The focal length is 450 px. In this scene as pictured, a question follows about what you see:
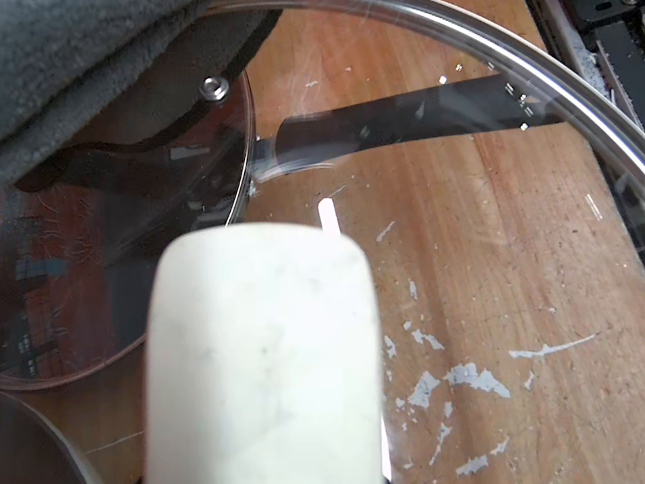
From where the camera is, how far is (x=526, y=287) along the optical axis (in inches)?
12.65

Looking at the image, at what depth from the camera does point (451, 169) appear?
357 mm

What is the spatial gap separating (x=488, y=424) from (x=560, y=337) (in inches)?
2.69

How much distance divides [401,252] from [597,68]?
198 millimetres

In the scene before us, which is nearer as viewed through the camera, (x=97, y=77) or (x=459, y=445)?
(x=97, y=77)

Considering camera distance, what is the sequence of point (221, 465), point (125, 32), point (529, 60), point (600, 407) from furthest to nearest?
point (600, 407), point (529, 60), point (125, 32), point (221, 465)

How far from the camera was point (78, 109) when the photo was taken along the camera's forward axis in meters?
0.114

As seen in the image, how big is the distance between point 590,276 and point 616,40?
17.4cm

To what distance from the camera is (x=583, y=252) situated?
0.322 metres

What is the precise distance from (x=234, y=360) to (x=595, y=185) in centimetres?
33.0

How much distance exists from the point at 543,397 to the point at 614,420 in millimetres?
37

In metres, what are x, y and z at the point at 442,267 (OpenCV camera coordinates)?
(0.083, 0.017, 0.335)

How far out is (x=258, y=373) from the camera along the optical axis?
0.245 ft

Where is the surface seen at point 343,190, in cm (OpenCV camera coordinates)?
(1.5, -3.9, 36.9)

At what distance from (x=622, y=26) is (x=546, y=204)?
5.83 inches

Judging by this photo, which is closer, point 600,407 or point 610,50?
point 600,407

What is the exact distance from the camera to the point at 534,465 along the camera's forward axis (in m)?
0.290

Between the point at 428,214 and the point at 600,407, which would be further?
the point at 428,214

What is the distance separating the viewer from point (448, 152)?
36.1cm

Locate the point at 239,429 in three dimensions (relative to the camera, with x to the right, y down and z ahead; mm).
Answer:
(-14, 29, 72)

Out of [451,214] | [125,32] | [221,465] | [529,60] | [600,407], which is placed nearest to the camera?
[221,465]

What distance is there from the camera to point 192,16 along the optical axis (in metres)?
0.125

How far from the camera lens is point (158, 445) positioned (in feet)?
0.238
